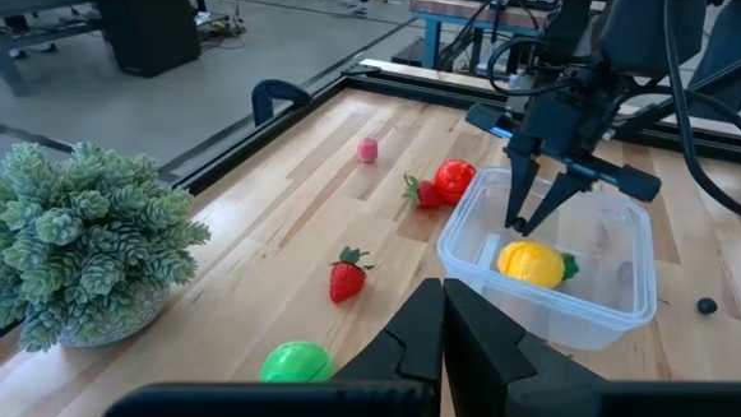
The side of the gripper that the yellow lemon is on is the right.
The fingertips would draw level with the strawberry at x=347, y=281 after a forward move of 23 centimeters.
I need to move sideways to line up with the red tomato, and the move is 4 centimeters to the right.
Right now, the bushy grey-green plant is 25 centimeters from the gripper tips.
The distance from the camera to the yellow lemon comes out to 37 centimeters.
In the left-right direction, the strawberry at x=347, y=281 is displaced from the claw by 7 centimeters to the left.
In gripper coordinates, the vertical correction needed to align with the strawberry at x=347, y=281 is 11 centimeters down.
